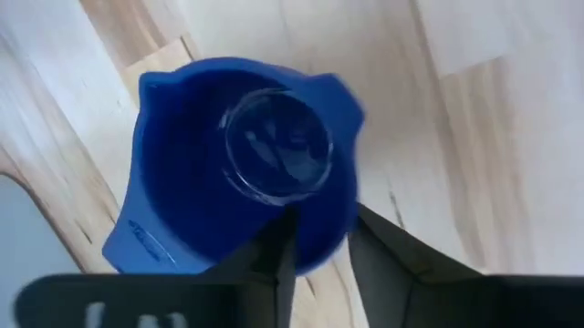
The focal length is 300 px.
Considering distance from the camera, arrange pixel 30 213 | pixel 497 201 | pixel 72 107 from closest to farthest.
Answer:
pixel 497 201 < pixel 72 107 < pixel 30 213

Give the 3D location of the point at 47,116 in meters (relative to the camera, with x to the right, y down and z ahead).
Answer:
(-0.135, -0.028, 0.160)

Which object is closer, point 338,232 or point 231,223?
point 338,232

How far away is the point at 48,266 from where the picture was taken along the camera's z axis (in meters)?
0.195

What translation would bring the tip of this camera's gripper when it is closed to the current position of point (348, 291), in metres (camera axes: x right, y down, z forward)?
(0.018, 0.049, 0.052)

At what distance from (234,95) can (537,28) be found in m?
0.113

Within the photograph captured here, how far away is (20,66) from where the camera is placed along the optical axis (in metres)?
0.152

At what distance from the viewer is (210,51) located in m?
0.132

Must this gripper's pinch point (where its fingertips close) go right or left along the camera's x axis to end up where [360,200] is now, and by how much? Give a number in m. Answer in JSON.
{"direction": "right", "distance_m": 0.021}

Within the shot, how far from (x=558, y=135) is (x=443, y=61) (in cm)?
5.5

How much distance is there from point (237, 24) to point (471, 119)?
0.106 meters

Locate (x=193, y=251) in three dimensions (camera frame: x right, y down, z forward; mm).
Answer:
(-32, 27, 93)

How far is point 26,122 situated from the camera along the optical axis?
0.536 ft

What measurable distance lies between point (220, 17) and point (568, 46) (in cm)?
13.5

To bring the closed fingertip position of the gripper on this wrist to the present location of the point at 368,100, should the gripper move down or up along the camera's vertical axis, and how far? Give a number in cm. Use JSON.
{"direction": "up", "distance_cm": 4.7}

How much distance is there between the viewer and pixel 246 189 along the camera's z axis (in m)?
0.120

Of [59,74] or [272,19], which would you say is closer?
[272,19]

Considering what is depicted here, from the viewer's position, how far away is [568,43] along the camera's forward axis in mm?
107

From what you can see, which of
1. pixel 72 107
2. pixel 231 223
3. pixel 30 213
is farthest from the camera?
pixel 30 213

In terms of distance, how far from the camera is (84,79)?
14.8 centimetres

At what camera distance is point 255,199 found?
0.120 metres

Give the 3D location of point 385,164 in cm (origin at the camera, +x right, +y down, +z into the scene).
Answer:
(4.1, -0.1, 13.4)

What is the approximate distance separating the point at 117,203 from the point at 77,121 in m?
0.050

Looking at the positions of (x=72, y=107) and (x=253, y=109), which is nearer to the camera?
(x=253, y=109)

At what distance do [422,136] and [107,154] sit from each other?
0.528 feet

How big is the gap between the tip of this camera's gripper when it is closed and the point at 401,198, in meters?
0.048

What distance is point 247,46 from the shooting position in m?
0.128
